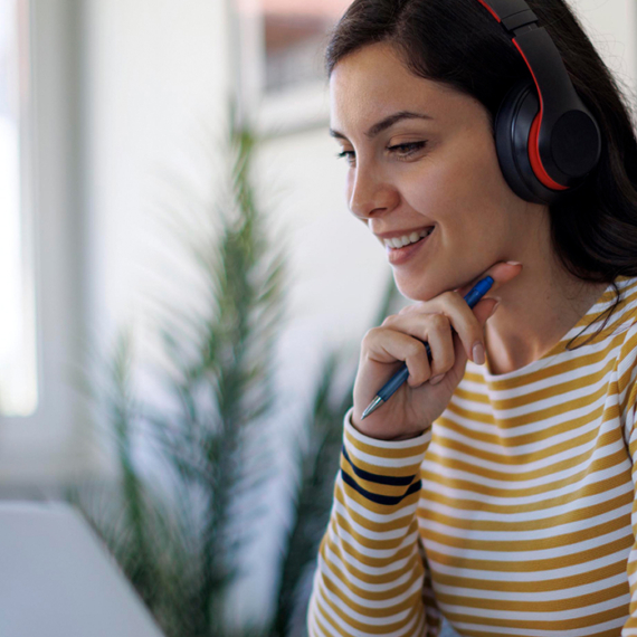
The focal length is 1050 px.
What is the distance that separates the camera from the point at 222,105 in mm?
2543

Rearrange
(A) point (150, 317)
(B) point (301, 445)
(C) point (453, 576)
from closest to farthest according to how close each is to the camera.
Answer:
(C) point (453, 576) → (B) point (301, 445) → (A) point (150, 317)

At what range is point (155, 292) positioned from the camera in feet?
8.66

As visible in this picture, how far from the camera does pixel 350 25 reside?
1.06 metres

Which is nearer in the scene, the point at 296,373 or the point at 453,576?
the point at 453,576

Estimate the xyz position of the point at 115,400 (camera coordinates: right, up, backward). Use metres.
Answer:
(-0.45, -0.18, -2.32)

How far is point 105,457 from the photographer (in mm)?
2890

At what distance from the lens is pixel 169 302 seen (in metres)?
2.60

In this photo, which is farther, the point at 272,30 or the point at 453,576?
the point at 272,30

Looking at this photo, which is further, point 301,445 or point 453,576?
point 301,445

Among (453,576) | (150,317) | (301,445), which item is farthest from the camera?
(150,317)

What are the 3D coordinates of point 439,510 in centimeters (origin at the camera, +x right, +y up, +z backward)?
(12, -20, -107)

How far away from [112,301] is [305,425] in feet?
3.15

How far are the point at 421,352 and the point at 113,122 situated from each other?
2090mm

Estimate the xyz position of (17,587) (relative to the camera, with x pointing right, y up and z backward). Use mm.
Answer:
(-174, -155, -596)

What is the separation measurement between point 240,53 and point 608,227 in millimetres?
1594

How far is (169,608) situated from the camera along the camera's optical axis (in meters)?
2.11

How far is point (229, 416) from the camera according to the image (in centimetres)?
213

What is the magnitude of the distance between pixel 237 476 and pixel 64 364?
3.08 feet

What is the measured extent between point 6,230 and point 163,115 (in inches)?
22.3

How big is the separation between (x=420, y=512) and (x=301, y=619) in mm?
1125

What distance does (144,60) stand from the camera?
9.16ft

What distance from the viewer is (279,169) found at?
237cm
